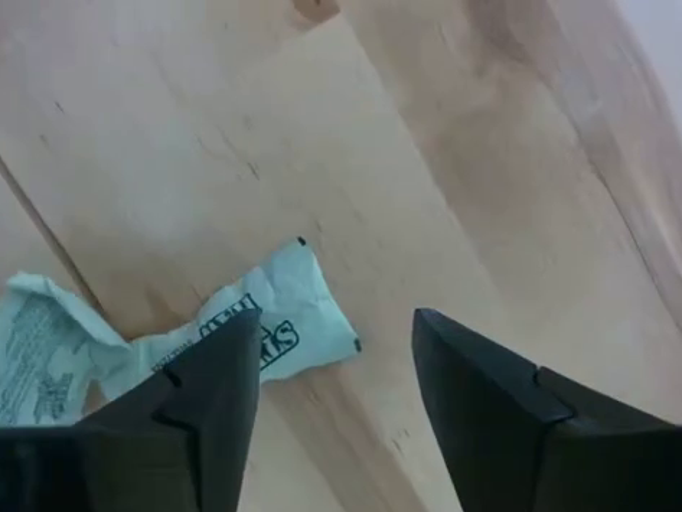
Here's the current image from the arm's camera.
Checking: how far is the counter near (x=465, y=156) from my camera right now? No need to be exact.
115 mm
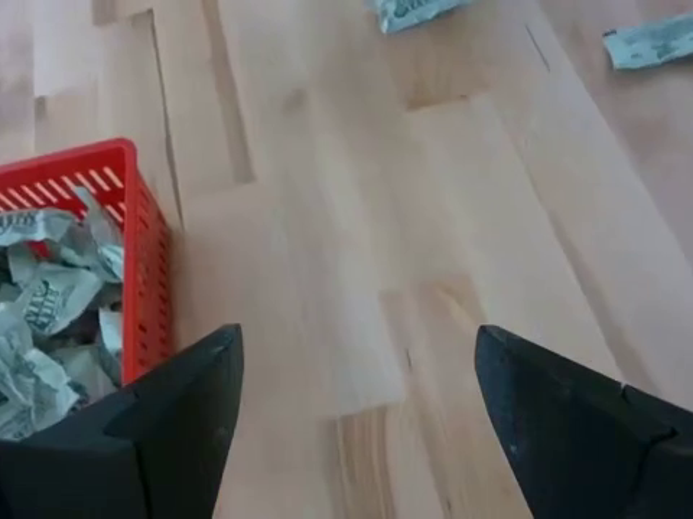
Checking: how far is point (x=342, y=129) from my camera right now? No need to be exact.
254 mm
